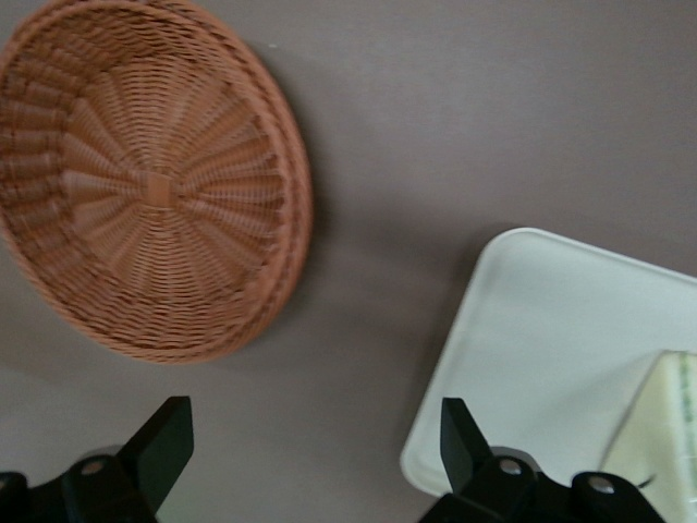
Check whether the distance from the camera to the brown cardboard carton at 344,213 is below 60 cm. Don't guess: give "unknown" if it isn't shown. unknown
